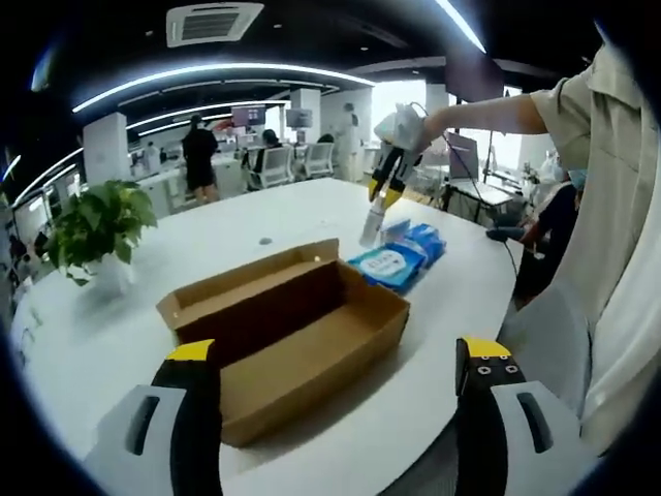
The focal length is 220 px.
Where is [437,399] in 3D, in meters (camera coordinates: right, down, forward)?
(0.136, 0.211, 0.223)

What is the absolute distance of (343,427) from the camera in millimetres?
200

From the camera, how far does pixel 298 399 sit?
0.18m

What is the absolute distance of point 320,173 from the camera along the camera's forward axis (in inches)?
132.31

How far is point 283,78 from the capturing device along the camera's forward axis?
13.760 ft

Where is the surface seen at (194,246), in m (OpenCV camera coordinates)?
(-0.450, 0.001, 0.577)

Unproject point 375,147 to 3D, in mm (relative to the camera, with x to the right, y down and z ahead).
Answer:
(848, -2277, 4627)

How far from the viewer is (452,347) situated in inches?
11.78

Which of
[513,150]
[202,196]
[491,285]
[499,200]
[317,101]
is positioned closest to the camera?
[491,285]

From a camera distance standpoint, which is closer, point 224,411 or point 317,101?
point 224,411

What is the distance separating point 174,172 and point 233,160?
3.256 feet

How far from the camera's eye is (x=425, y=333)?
1.091 feet

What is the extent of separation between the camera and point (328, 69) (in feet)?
12.63

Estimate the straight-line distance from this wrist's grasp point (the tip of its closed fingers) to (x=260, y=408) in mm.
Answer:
121

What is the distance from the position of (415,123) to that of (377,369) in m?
0.38

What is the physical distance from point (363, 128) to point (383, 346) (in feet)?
19.64

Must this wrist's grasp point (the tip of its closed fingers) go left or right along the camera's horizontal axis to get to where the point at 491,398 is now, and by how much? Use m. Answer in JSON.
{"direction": "right", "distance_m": 0.059}

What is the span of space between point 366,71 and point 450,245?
17.947 feet

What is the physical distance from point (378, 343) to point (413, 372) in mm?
89

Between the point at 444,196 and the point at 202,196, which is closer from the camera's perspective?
the point at 444,196

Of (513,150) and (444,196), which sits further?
(513,150)

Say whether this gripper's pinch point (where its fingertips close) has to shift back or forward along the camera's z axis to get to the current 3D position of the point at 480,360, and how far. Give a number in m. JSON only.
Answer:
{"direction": "back", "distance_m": 0.048}

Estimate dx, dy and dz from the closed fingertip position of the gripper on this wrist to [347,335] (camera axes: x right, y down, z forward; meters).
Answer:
(0.017, 0.094, 0.209)

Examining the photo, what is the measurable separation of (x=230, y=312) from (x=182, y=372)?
22.7 cm

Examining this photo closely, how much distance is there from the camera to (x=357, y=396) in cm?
24.1

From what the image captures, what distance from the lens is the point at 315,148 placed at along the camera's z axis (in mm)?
3045

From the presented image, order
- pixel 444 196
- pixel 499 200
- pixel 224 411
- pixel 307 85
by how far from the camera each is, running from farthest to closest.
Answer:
pixel 307 85, pixel 444 196, pixel 499 200, pixel 224 411
